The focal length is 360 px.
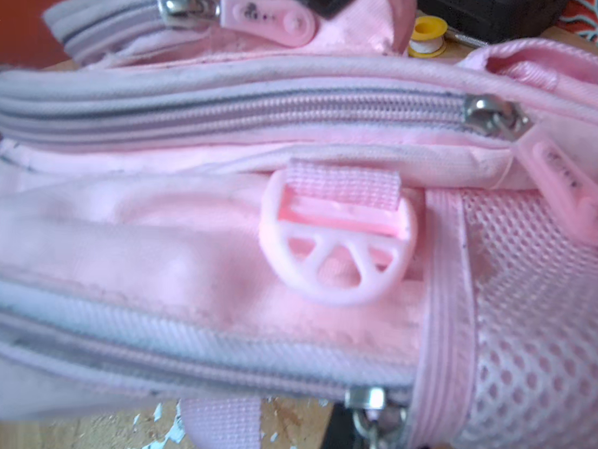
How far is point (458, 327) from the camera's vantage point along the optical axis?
6.7cm

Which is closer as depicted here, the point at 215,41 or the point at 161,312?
the point at 161,312

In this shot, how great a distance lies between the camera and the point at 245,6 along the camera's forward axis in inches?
4.31

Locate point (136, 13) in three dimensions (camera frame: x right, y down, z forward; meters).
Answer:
(-0.047, -0.058, 0.111)

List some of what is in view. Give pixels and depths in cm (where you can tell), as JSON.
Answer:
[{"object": "mesh side pocket", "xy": [596, 339]}, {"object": "bag", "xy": [202, 266], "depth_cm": 8.6}, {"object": "yellow tape roll", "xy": [429, 36]}]

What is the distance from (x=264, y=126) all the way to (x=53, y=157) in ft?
0.195

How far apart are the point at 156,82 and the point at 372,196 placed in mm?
61

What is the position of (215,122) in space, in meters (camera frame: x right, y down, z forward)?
(-0.021, -0.025, 0.096)

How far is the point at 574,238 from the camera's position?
7.6cm

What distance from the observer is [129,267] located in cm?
8.9

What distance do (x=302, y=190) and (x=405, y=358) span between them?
39 millimetres

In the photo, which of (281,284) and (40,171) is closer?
(281,284)

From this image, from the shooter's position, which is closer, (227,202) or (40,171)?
(227,202)

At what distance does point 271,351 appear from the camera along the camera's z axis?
0.079 meters

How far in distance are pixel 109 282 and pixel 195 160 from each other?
0.032 m

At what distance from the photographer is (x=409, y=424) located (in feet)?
0.215

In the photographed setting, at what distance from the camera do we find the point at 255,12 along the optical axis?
0.359 feet

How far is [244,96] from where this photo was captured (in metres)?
0.092
